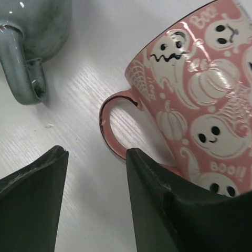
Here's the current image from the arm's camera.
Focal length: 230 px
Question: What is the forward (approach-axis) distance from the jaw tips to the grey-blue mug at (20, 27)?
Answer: roughly 5.8 cm

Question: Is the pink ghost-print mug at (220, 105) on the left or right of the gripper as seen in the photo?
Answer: right

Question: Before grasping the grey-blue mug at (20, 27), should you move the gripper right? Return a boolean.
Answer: false

